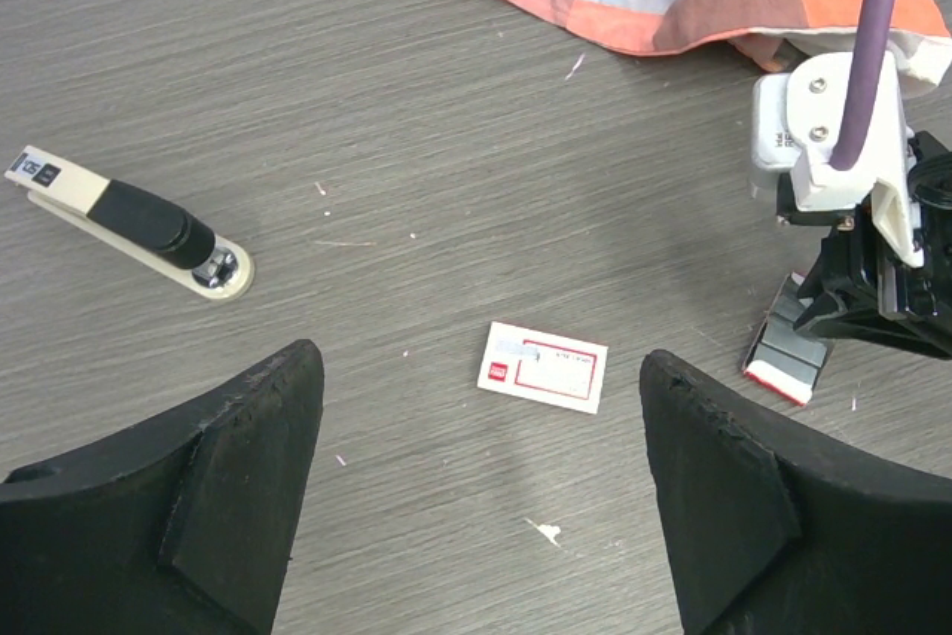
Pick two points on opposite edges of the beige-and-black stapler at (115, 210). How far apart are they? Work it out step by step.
True size ≈ 15.0 cm
Edge pixels: (18, 156), (250, 285)
Apparent size = √((250 − 18)² + (285 − 156)²) = 265 px
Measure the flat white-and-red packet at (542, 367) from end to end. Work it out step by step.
True size ≈ 6.9 cm
Edge pixels: (482, 354), (602, 381)
Apparent size = √((602 − 482)² + (381 − 354)²) = 123 px
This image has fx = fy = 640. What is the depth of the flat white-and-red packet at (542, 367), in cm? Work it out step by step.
Depth = focal length × true size / apparent size = 640 × 6.9 / 123 = 35.9 cm
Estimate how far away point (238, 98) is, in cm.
42.0
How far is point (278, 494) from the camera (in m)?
0.116
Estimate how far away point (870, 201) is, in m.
0.240
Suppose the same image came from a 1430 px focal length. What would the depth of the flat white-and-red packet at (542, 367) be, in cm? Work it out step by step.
Depth = focal length × true size / apparent size = 1430 × 6.9 / 123 = 80.2 cm
